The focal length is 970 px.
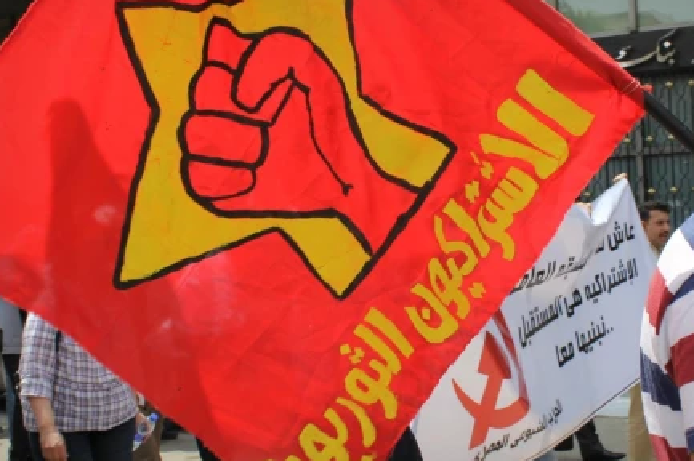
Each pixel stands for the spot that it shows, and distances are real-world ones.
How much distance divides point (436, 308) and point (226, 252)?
48cm

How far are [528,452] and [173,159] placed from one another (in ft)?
10.1

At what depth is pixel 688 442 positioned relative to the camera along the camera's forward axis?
57.0 inches

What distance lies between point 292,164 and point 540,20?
2.10 feet

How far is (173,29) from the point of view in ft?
7.45

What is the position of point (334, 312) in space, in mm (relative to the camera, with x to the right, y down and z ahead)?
(-27, 180, 2134)

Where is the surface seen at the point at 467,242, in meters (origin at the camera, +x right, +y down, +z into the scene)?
(0.26, 0.03, 2.11)

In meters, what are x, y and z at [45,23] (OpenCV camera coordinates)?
(-0.69, -0.48, 2.30)

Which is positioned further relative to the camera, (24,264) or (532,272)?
(532,272)

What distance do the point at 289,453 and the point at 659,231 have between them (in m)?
6.02

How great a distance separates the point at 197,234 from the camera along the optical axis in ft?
7.22

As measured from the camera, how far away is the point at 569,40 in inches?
80.7

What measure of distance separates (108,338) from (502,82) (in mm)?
1033

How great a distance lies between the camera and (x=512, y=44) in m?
2.12

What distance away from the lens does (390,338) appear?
2109 millimetres

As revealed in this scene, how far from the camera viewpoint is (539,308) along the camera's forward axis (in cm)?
522

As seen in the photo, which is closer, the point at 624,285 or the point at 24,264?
the point at 24,264

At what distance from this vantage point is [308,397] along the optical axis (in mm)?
2099

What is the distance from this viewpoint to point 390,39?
2202mm

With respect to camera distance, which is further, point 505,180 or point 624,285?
point 624,285

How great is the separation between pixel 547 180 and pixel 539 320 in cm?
320
